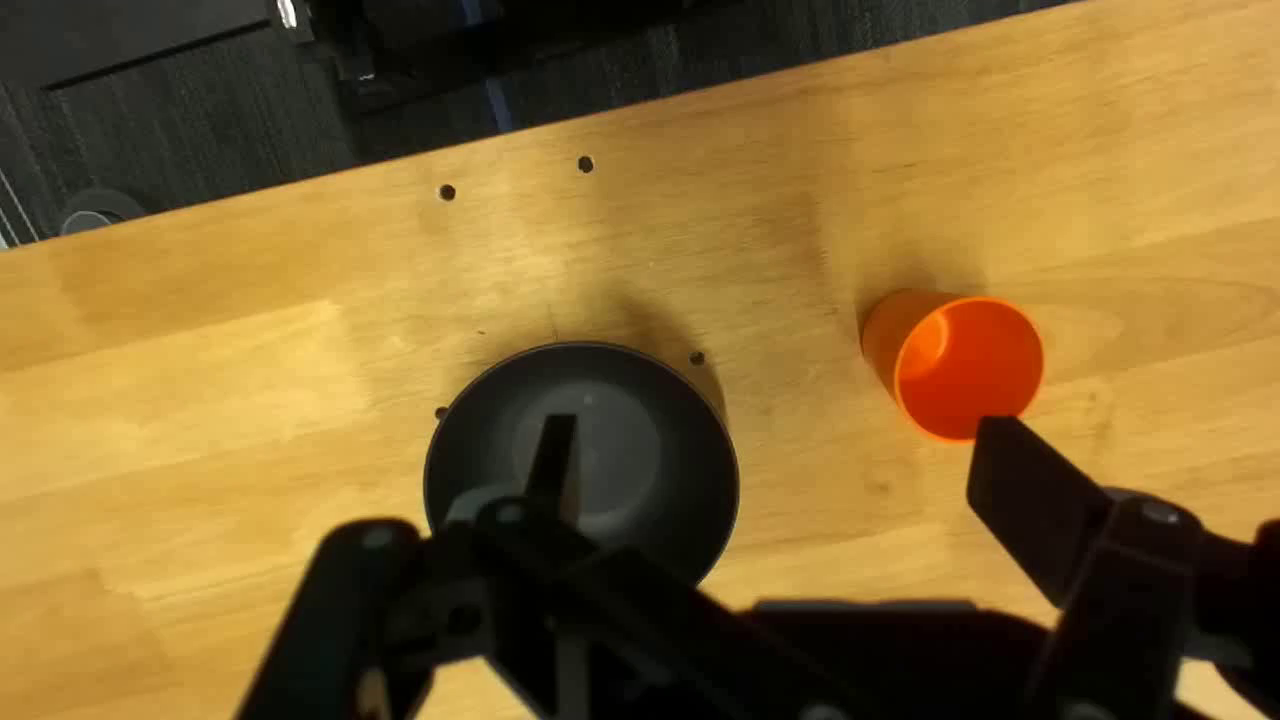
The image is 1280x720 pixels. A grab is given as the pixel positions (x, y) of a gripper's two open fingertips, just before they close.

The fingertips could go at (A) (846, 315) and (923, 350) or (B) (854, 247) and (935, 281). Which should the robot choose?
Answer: A

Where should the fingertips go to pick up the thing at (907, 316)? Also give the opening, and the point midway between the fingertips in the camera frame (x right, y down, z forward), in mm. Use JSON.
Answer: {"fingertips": [[860, 311], [925, 338]], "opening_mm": 40, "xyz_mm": [135, -21, 399]}

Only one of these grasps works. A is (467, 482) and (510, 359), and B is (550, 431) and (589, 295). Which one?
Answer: B

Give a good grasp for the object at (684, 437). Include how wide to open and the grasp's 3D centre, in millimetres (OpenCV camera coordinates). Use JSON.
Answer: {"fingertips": [[574, 446], [641, 315]], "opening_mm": 90, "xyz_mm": [-22, 11, 433]}

